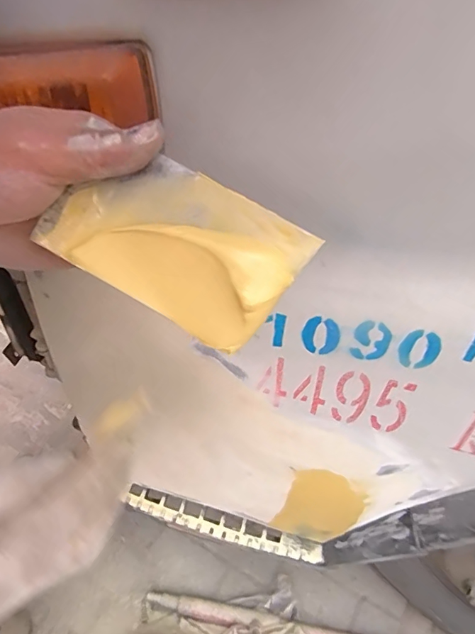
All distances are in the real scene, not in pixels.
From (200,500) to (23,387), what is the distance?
36.37 inches

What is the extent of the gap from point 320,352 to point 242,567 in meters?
0.91

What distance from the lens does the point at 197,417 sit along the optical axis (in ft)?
1.66

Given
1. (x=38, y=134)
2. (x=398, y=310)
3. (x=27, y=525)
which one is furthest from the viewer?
(x=398, y=310)

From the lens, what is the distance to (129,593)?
1015mm

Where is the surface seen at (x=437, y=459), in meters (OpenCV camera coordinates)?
(0.197, 0.141, 0.441)

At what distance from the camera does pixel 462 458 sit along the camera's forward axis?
431 mm

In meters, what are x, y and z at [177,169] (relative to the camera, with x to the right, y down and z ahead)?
(-0.032, -0.078, 0.236)

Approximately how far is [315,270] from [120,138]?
0.18 m

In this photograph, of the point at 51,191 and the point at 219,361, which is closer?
the point at 51,191

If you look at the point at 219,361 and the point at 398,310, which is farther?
the point at 219,361

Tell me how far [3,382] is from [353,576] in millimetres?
1126

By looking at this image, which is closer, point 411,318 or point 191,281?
point 191,281

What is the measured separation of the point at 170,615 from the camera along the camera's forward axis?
3.282 feet

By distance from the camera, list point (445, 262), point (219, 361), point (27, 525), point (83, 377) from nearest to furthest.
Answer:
1. point (27, 525)
2. point (445, 262)
3. point (219, 361)
4. point (83, 377)

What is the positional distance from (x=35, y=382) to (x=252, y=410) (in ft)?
3.71

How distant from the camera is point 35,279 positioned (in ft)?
1.44

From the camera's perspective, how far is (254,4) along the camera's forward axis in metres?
0.24

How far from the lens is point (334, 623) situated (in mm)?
1013

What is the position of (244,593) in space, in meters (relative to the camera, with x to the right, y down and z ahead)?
(0.017, 0.635, 1.026)

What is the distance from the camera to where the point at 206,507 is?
71.9 centimetres

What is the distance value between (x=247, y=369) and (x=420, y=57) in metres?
0.28

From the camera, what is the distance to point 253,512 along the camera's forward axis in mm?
653
